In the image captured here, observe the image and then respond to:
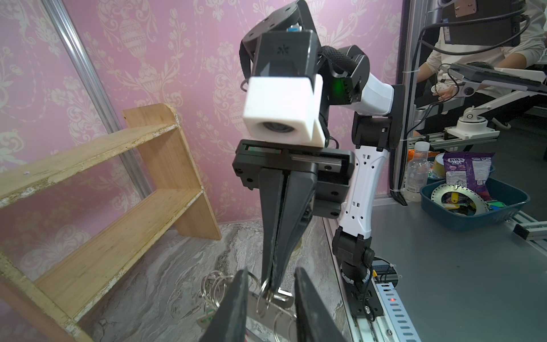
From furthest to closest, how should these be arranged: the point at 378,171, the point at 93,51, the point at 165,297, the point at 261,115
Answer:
the point at 93,51
the point at 165,297
the point at 378,171
the point at 261,115

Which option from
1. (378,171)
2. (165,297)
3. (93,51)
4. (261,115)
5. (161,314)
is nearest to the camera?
(261,115)

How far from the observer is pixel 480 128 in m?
0.961

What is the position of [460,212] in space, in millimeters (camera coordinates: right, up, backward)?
(610, -136, -617)

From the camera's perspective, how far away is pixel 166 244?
0.761 meters

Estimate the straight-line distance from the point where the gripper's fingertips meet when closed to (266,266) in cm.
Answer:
3.8

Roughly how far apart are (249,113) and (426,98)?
2.570 ft

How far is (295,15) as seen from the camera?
0.532 ft

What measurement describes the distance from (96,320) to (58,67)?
701mm

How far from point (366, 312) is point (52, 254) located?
2.652 feet

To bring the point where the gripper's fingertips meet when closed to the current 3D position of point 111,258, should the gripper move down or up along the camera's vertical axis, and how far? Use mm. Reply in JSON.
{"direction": "down", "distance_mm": 142}

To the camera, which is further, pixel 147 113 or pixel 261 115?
pixel 147 113

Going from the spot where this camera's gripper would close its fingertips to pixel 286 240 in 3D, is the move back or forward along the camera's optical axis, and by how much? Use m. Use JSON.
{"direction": "forward", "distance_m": 0.042}

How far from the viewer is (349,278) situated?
49.5 centimetres

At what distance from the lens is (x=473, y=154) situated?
0.639 metres

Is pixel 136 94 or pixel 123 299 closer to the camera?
pixel 123 299

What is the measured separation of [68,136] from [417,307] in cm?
102.8

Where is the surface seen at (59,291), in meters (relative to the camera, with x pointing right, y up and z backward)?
(-0.420, -0.230, -0.379)

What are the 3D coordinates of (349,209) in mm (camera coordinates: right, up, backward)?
(181, -89, -441)

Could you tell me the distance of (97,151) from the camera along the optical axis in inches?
15.58

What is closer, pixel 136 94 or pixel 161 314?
pixel 161 314

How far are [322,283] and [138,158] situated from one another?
2.583 ft

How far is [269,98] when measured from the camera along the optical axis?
8.7 cm

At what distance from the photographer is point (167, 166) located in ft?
2.084

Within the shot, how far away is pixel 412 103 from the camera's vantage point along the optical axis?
1.950ft

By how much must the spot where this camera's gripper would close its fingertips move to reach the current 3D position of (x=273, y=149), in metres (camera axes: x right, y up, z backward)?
(0.002, 0.065, -0.071)

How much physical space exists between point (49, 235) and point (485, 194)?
1.299 metres
